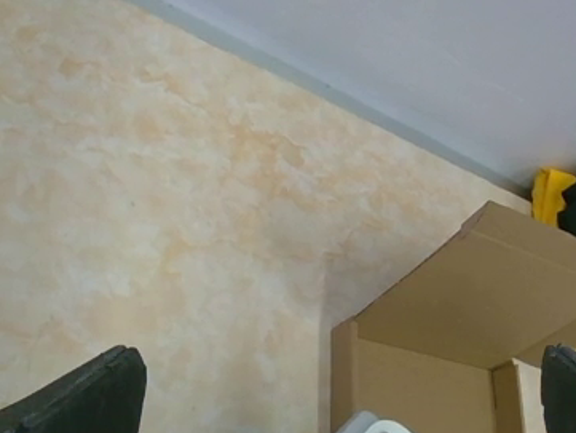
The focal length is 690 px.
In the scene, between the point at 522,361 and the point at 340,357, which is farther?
the point at 522,361

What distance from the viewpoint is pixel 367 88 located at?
746 millimetres

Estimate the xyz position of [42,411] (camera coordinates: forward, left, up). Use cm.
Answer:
(10.4, 3.7, -2.9)

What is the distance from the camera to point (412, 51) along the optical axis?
698 mm

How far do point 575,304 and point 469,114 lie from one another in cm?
27.6

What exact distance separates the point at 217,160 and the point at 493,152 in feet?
1.245

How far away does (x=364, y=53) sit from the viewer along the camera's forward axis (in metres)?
0.702

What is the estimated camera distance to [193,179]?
0.575 m

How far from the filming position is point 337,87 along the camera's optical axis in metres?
0.734

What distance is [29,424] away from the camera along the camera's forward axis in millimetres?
99

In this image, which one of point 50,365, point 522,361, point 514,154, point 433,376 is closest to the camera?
point 50,365

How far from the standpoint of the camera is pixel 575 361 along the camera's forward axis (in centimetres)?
12.5

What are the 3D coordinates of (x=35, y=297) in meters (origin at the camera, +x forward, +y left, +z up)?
(0.465, 0.165, -0.054)

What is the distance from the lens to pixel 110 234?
20.24 inches

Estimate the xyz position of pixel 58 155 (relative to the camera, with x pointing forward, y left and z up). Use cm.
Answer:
(51.9, 16.6, 4.3)

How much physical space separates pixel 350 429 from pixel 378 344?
9.92 inches

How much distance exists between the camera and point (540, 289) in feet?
1.803

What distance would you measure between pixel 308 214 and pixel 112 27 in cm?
22.6

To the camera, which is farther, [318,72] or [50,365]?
[318,72]

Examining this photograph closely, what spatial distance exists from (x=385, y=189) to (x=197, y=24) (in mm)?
237

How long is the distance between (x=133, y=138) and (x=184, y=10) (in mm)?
162

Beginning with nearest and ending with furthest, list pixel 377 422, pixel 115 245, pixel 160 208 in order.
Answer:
pixel 377 422 < pixel 115 245 < pixel 160 208

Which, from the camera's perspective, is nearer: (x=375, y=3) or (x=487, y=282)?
(x=487, y=282)
